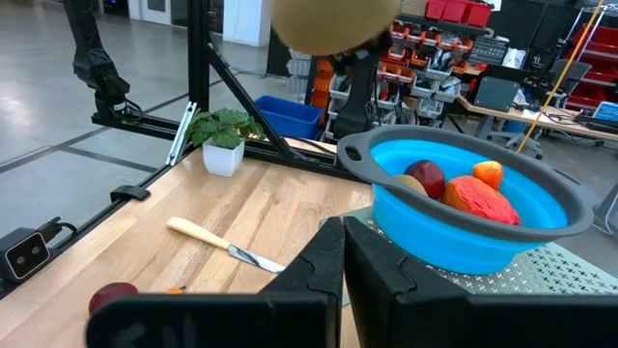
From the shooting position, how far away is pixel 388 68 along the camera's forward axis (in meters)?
2.17

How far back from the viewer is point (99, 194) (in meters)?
1.81

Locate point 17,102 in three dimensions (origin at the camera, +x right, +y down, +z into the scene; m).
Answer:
(-2.519, -0.627, 2.681)

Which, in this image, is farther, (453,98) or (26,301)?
(453,98)

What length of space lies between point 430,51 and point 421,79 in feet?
0.59

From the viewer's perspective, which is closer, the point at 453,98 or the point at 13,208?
the point at 13,208

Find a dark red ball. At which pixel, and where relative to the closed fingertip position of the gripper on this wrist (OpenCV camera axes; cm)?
[424, 178], offset (11.4, -1.6, 23.4)

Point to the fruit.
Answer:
(332, 23)

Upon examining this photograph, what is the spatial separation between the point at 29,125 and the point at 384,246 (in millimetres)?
3197

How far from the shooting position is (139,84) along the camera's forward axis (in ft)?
11.06

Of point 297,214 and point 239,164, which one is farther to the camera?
point 239,164

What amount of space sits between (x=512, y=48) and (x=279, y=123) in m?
2.83

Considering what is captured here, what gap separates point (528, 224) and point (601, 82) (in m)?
4.42

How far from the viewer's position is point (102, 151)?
7.367 feet

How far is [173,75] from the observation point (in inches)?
149.28

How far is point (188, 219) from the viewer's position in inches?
20.38

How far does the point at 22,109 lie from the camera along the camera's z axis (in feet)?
8.50

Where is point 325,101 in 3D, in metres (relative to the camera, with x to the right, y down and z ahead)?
(0.134, -0.634, 2.700)

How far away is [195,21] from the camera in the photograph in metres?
0.62
